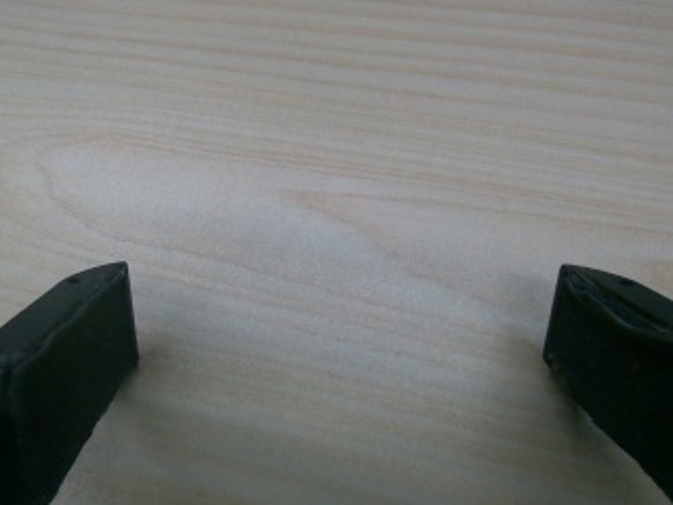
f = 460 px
<question>Would you say the surface at (253, 110) or the surface at (421, 331) is farther from the camera? Answer in a sentence.</question>
<answer>The surface at (253, 110) is the farther one.</answer>
<question>How distant is the surface at (186, 480) from the surface at (421, 331), in cm? Roughly is fine. Tell me briefly.</question>
<answer>Close to 6 cm.</answer>
<question>How far do you reckon the surface at (102, 186) is from the surface at (253, 110), in cm? Roughly is fine. Answer in a sentence.</question>
<answer>The distance is about 5 cm.</answer>
<question>What distance separates the surface at (667, 213) from the camera, in cm? Roughly is fine. Answer in a sentence.</question>
<answer>I'd estimate 13 cm.</answer>
<question>How far does the surface at (186, 480) lie from the point of view of this shot, in cm? Roughly is fine. Tell me briefly.</question>
<answer>Roughly 9 cm.</answer>
<question>i need the depth for the surface at (358, 327)
Answer in cm. Roughly is fine. Answer in a sentence.</question>
<answer>It's about 11 cm away.</answer>
<question>How far would I have to move to get from the surface at (528, 423) to the surface at (358, 327) in a straight line, in cm? Roughly is fine. Tell me briefly.</question>
<answer>Approximately 4 cm.</answer>
